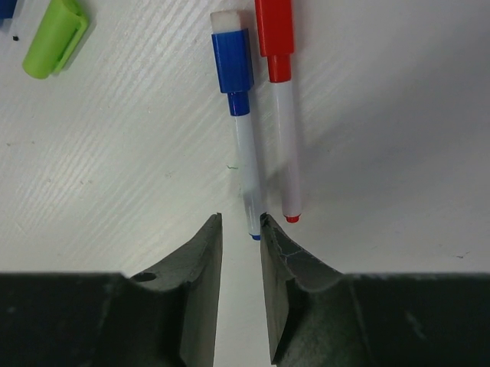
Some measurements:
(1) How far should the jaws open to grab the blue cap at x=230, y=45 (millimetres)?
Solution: About 14 millimetres
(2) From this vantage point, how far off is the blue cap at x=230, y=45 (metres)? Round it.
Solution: About 0.11 metres
